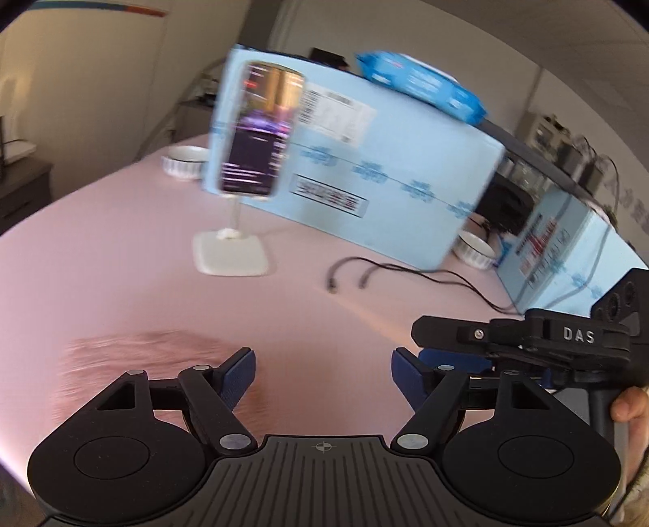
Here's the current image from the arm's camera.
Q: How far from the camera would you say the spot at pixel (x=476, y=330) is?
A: around 0.157 m
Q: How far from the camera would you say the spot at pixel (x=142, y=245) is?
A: around 0.346 m
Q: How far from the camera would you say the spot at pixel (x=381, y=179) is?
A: around 0.466 m
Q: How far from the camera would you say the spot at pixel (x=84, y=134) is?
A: around 1.176 m
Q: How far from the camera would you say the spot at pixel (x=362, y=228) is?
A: around 0.520 m
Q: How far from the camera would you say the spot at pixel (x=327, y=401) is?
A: around 0.272 m
